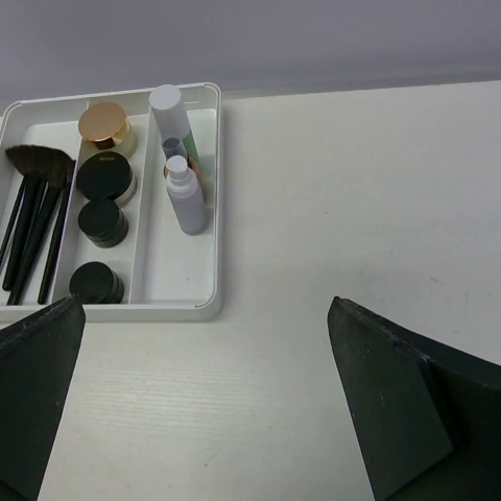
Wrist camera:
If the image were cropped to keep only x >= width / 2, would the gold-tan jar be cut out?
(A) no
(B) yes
(B) yes
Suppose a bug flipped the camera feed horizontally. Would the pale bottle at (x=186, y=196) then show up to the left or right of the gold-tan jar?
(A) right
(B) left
(B) left
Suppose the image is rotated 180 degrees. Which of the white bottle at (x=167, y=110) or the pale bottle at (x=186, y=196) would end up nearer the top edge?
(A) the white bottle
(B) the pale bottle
(B) the pale bottle
